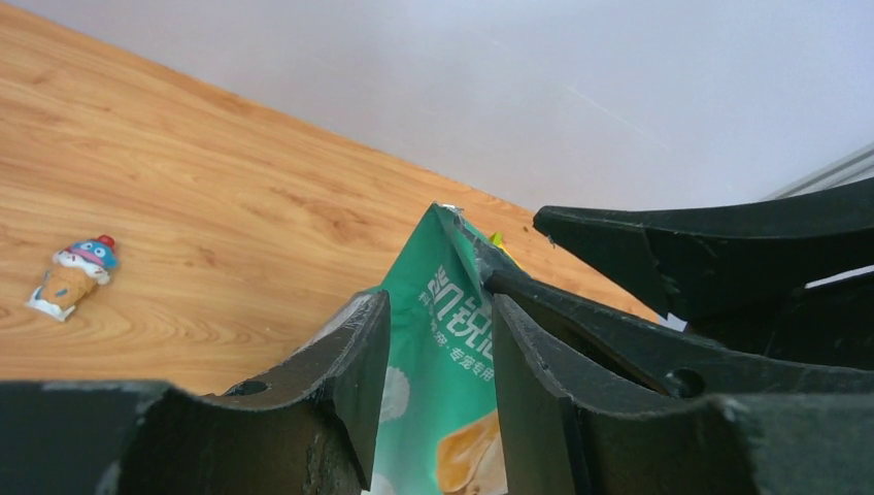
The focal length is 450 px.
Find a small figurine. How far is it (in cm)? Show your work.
Position in the image: (86, 262)
Edge pixels: (54, 317), (97, 238)
Size in the image = sqrt((97 - 54)^2 + (317 - 238)^2) = 90 px
Physical size ≈ 7.2 cm
Depth = focal length * physical size / size in the image = 450 * 7.2 / 90 = 36.0 cm
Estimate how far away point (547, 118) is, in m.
0.64
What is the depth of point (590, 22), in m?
0.52
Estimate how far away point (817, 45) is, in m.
0.55
